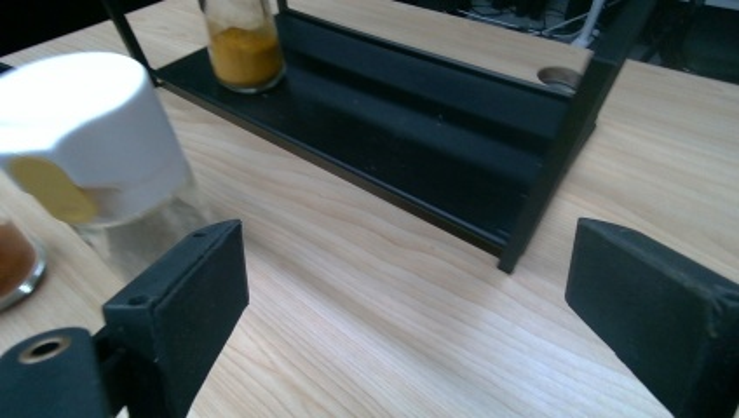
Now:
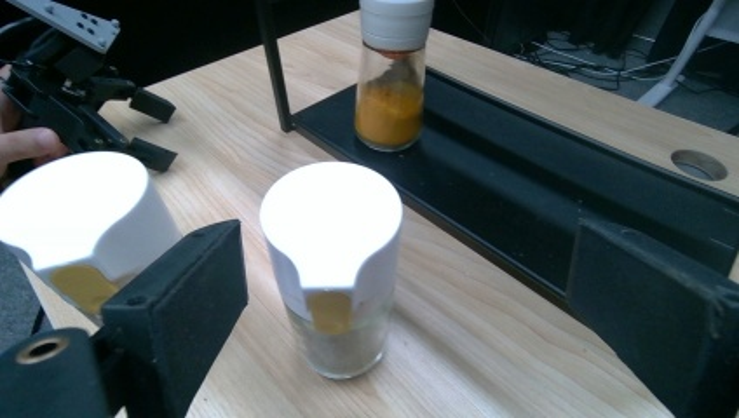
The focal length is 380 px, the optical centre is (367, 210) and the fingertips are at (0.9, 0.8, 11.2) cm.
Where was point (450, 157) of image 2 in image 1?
[315, 91]
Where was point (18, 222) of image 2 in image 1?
out of view
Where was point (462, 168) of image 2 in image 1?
[326, 99]
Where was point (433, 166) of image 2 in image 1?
[297, 101]
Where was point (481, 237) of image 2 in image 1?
[336, 157]
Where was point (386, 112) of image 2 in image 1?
[237, 49]
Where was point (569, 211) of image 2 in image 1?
[428, 126]
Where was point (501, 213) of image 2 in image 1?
[358, 134]
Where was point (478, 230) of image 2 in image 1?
[333, 152]
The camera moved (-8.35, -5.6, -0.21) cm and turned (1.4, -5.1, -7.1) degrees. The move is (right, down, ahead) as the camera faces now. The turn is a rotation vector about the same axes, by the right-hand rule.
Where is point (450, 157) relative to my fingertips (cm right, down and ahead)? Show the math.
Same point in image 1: (315, 91)
Lens distortion: small
Corrected for the turn = (315, 91) rotated by (-1.4, 5.1, 7.1) degrees = (364, 98)
Parallax in x = 364 - 450 = -86 px
Pixels from centre = 364 - 367 = -3 px
Depth = (focal length * move right - pixels from centre * move ahead) / parallax = (380 * (-8.35) - (-3) * (-0.21)) / (-86) = (-3173 - 0.63) / (-86) = -3173.63 / (-86) = 36.9 cm
Right of the camera = (x - centre x) * depth / focal length = (450 - 367) * 36.9 / 380 = 8.1 cm
Down from the camera = (y - centre y) * depth / focal length = (157 - 210) * 36.9 / 380 = -5.1 cm
From the fingertips = (right, down, depth) - fingertips = (8.1, -5.1, 36.9) - (0.9, 0.8, 11.2) = (7.2, -5.9, 25.7) cm
Between the fingers? no
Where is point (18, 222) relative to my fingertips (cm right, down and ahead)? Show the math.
Same point in image 1: out of view, so can't triangulate
Depth by eye ≈ 15.0 cm
Right of the camera ≈ -14.0 cm
Down from the camera ≈ 0.5 cm
From the fingertips = (right, down, depth) - fingertips = (-14.0, 0.5, 15.0) - (0.9, 0.8, 11.2) = (-14.9, -0.3, 3.8) cm
Between the fingers? no
